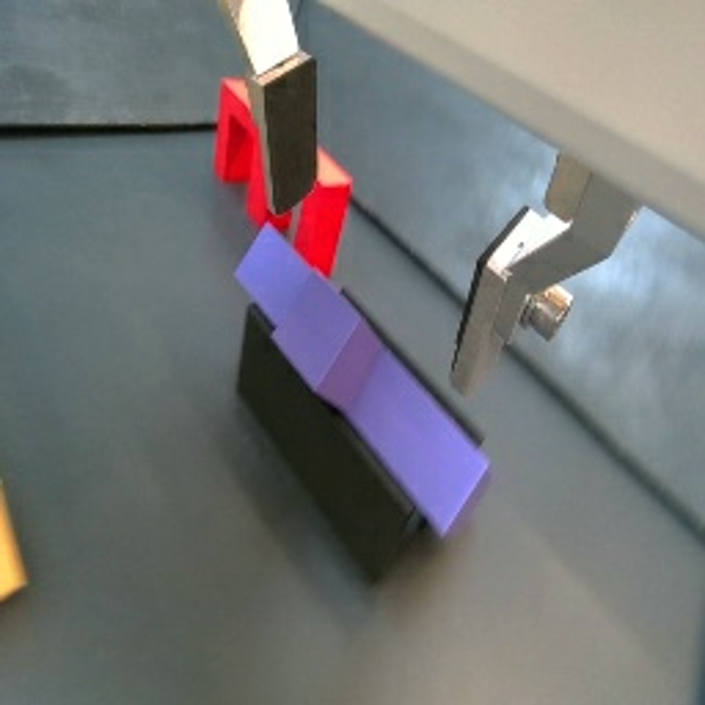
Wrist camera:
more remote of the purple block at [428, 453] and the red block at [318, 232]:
the red block
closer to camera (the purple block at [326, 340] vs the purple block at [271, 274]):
the purple block at [326, 340]
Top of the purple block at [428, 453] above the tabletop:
0.071 metres
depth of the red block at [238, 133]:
0.407 metres
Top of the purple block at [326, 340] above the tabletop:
0.092 metres
